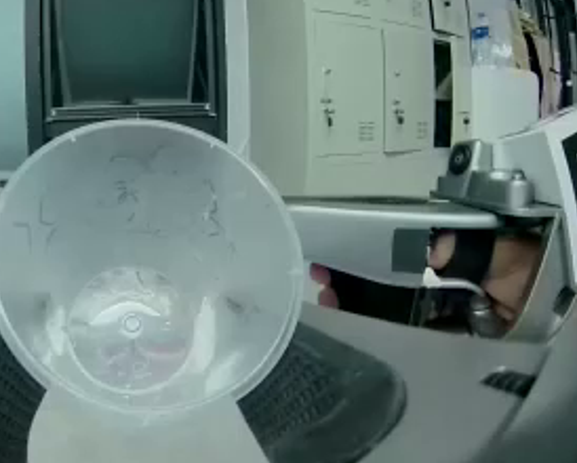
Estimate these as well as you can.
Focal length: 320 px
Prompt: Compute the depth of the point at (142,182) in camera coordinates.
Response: Approximately 3 in

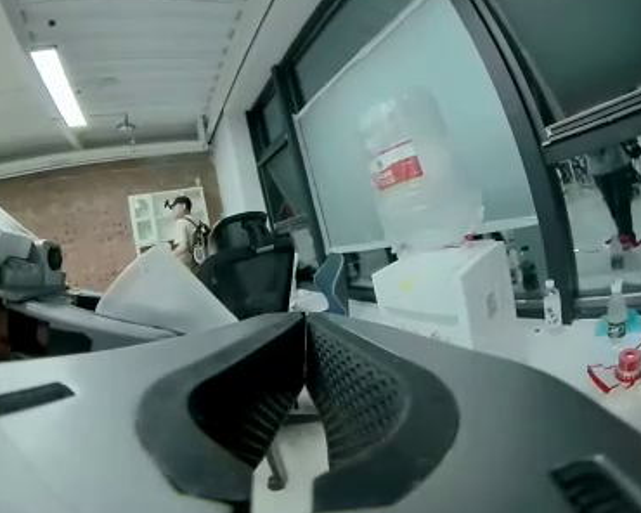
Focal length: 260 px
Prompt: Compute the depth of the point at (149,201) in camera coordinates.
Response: Approximately 117 in

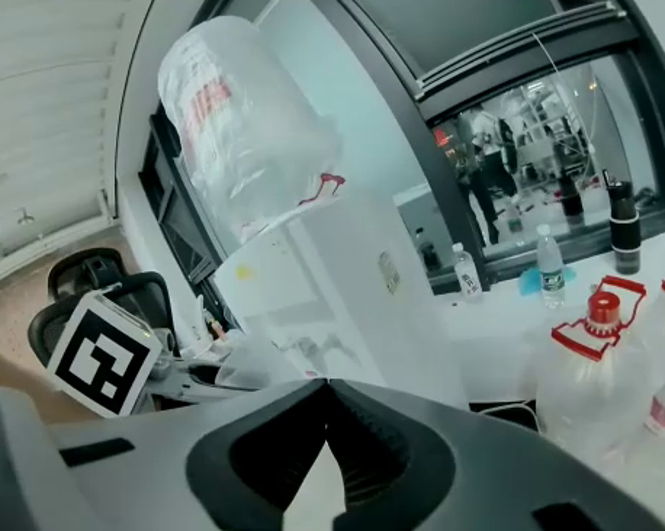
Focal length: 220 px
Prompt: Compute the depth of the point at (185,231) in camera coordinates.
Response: Approximately 80 in

